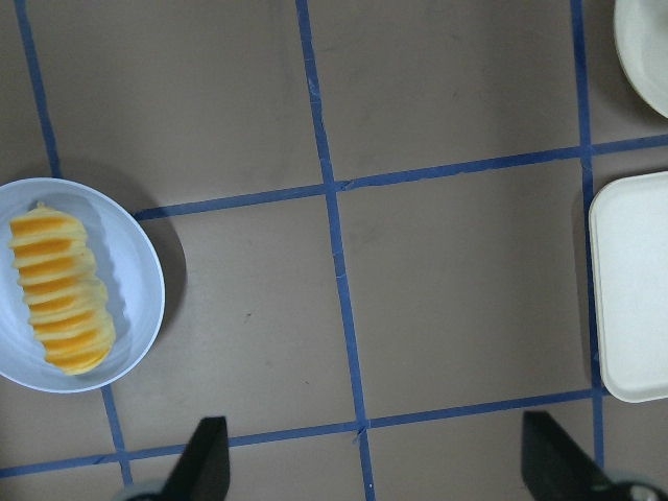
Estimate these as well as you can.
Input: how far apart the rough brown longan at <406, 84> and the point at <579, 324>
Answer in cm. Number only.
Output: Not in frame.
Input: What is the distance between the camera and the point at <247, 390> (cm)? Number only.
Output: 48.7
